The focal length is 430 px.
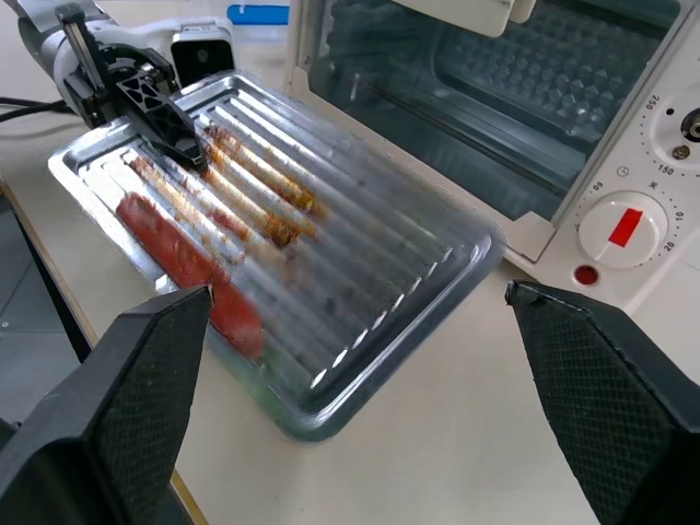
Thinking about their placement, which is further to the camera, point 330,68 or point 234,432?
point 330,68

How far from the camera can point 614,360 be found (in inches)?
2.58

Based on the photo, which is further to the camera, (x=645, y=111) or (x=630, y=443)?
(x=645, y=111)

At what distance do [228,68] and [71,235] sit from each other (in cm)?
16.4

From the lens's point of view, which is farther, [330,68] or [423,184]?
[330,68]

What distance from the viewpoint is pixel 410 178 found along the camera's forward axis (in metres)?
0.257

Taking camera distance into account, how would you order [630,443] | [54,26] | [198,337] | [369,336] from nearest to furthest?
[630,443] → [198,337] → [369,336] → [54,26]

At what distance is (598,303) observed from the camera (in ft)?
0.253

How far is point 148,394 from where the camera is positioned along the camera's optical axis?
6.7 cm

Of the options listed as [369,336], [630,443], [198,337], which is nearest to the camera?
[630,443]

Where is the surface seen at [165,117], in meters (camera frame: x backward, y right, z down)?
(-0.254, -0.107, -0.086)

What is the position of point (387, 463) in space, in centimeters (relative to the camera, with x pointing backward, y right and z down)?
(-20.5, 2.0, 9.7)

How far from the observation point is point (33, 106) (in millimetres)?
373

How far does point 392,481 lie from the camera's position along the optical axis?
0.199 m

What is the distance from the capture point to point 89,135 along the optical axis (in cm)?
24.9

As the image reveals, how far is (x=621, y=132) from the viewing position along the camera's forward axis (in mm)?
238

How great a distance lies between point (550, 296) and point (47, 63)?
34.6cm

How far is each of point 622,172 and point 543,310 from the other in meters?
0.204

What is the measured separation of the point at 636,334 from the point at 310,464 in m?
0.167

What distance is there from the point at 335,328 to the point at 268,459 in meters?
0.068

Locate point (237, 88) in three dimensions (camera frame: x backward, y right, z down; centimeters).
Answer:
(-29.7, -7.5, -12.1)

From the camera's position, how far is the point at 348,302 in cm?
21.8

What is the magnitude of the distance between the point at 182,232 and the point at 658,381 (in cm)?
21.4
